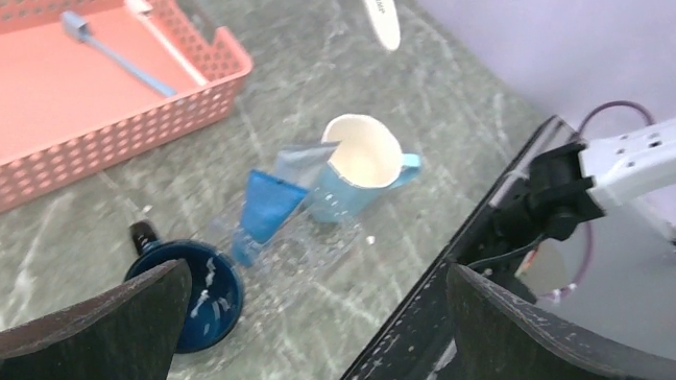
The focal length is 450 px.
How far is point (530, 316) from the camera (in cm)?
9.7
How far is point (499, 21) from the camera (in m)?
0.731
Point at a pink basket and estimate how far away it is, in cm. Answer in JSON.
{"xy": [21, 112], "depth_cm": 44.5}
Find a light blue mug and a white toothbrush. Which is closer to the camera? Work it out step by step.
Light blue mug: at (367, 169), depth ≈ 48.4 cm
White toothbrush: at (138, 5), depth ≈ 53.6 cm
Depths: 48.4 < 53.6
Closer to the camera: light blue mug
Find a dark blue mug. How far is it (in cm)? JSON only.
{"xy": [217, 285], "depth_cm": 38.2}
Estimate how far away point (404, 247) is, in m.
0.539
